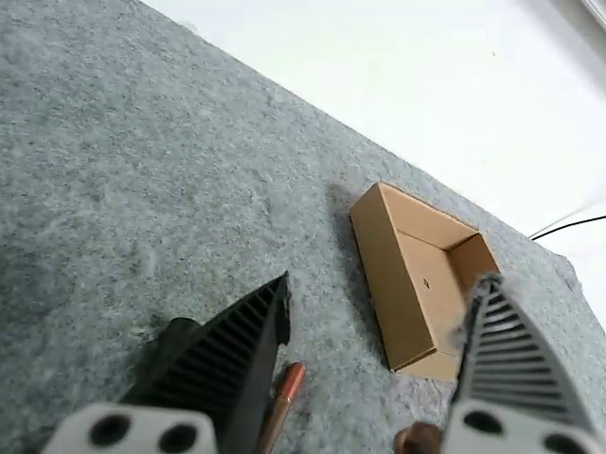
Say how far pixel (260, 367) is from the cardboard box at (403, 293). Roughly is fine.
Roughly 0.21 m.

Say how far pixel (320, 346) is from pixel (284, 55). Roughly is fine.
Roughly 0.29 m.

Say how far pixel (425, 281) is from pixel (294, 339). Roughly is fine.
Roughly 0.18 m.

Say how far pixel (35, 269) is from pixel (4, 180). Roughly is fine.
Roughly 0.05 m.

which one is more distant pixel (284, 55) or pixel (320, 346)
Pixel (284, 55).

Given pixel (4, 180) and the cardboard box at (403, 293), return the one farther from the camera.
The cardboard box at (403, 293).

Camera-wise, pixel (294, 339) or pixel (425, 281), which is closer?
Pixel (294, 339).

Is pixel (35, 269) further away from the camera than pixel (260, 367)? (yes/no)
Yes.

